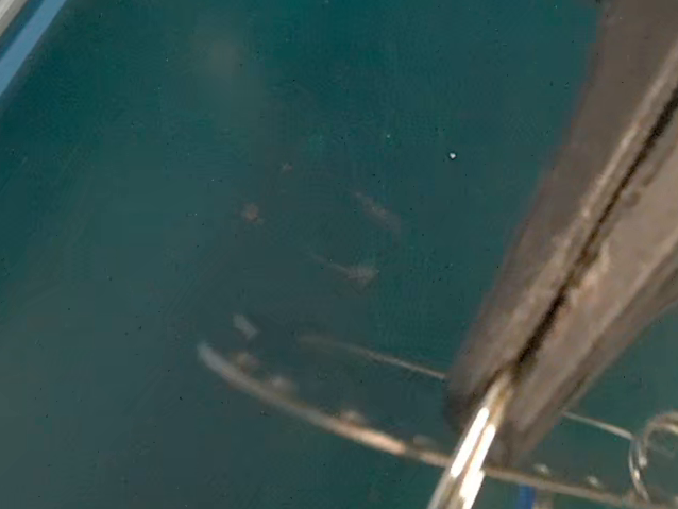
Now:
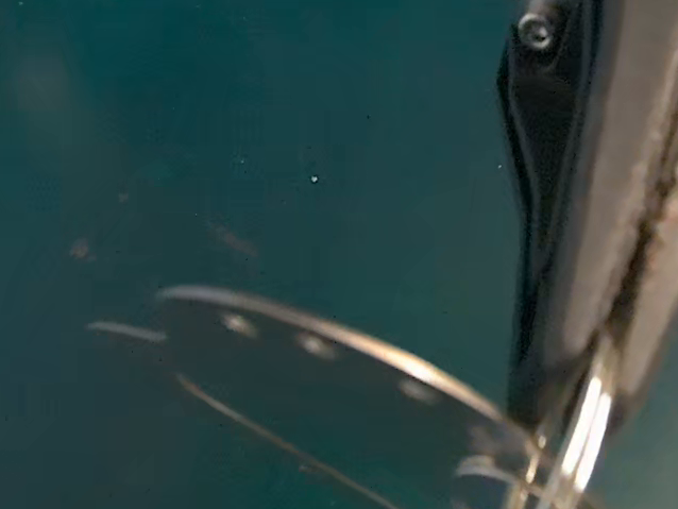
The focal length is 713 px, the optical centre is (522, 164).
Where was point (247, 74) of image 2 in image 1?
[393, 51]
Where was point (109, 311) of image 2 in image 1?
[275, 270]
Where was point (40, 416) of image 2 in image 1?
[219, 358]
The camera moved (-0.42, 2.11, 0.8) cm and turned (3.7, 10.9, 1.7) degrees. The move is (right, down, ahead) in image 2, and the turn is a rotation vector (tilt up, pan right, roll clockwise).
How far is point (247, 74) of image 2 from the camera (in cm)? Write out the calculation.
Same point in image 1: (393, 51)
Lens distortion: small, but non-square pixels can throw off triangulation
Depth by eye ≈ 56.3 cm
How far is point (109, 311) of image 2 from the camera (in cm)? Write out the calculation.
Same point in image 1: (275, 270)
Lens distortion: small, but non-square pixels can throw off triangulation
Depth by eye ≈ 43.7 cm
